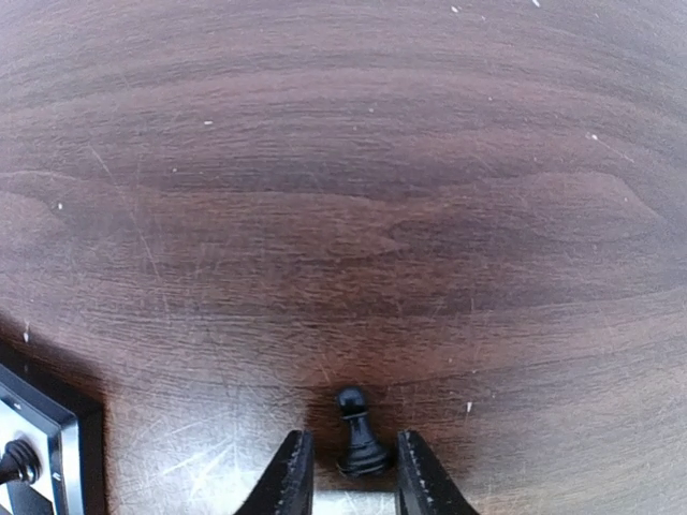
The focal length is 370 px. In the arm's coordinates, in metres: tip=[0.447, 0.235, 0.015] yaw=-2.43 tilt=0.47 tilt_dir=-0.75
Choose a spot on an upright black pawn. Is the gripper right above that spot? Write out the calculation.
Upright black pawn: pixel (357, 435)
Spot straight below the gripper: (354, 448)
Error right in the picture ≈ 0.001 m
Error up in the picture ≈ 0.004 m
Picture right, in the arm's axes = (cos(yaw), sin(yaw)) = (cos(-2.43), sin(-2.43)) = (-0.757, -0.653)
Picture up, in the arm's axes = (-sin(yaw), cos(yaw)) = (0.653, -0.757)
Move = error right × picture right + error up × picture up = 0.001 × (-0.757, -0.653) + 0.004 × (0.653, -0.757) = (0.002, -0.004) m
Target = tip + move = (0.447, 0.235) + (0.002, -0.004) = (0.449, 0.231) m
Length of the move = √(0.002² + (-0.004)²) = 0.004 m
Lined up (within 0.02 m)? 0.004 < 0.02, so yes
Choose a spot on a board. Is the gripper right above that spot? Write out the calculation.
Board: pixel (48, 413)
Spot straight below the gripper: (354, 448)
Error right in the picture ≈ -0.097 m
Error up in the picture ≈ 0.003 m
Picture right, in the arm's axes = (cos(yaw), sin(yaw)) = (cos(-2.43), sin(-2.43)) = (-0.757, -0.653)
Picture up, in the arm's axes = (-sin(yaw), cos(yaw)) = (0.653, -0.757)
Move = error right × picture right + error up × picture up = -0.097 × (-0.757, -0.653) + 0.003 × (0.653, -0.757) = (0.075, 0.061) m
Target = tip + move = (0.447, 0.235) + (0.075, 0.061) = (0.522, 0.296) m
Length of the move = √(0.075² + 0.061²) = 0.097 m
Lined up (within 0.02 m)? 0.097 ≥ 0.02, so no
